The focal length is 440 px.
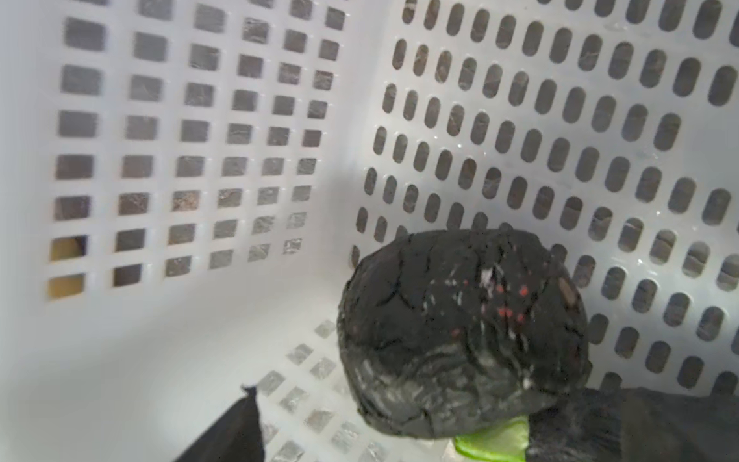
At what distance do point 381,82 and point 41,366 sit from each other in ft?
0.416

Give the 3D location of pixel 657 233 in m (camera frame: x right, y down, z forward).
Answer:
(0.091, 0.001, 0.127)

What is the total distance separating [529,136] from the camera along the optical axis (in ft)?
0.460

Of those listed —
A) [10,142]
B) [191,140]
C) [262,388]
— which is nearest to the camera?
[10,142]

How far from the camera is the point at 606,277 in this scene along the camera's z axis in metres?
0.138

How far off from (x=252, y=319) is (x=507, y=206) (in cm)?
10.1

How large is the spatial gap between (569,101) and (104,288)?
0.148 metres

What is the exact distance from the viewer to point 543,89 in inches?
5.27

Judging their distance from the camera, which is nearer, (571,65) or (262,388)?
(571,65)

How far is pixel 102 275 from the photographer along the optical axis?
13.9cm

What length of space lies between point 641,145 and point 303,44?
115 mm

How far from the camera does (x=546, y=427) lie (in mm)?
127

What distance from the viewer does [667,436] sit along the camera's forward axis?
0.250 feet

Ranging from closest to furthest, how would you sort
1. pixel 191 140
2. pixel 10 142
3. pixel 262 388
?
pixel 10 142
pixel 191 140
pixel 262 388

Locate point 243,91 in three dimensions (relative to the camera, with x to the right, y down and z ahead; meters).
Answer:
(-0.039, -0.042, 0.143)

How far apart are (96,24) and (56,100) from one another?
0.76 inches

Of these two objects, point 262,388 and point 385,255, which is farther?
point 262,388

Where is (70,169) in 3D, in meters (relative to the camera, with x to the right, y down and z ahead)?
(-0.073, -0.015, 0.122)

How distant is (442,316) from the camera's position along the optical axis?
111mm

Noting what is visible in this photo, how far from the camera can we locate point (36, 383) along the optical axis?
0.445 ft

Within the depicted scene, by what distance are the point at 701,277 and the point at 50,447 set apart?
186mm

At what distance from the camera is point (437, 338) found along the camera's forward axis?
0.110 metres
